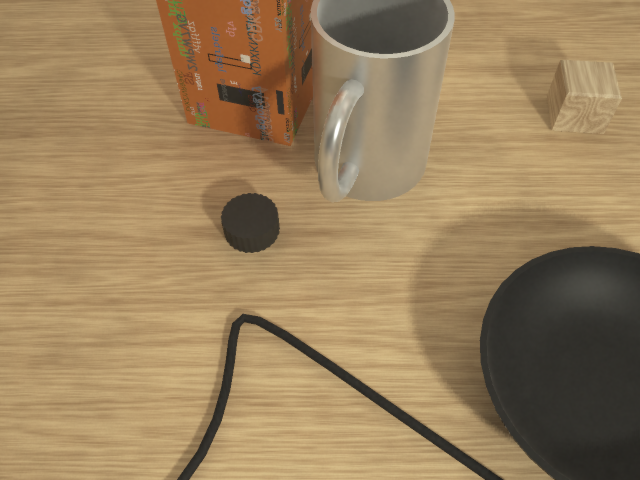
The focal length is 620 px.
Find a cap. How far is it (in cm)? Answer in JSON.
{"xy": [250, 222], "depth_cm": 33.5}
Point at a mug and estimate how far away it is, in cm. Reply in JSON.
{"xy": [379, 92], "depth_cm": 29.3}
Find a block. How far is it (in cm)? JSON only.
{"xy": [583, 96], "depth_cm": 36.5}
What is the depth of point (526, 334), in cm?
30.3
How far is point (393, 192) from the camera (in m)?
0.357
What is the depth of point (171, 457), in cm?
27.9
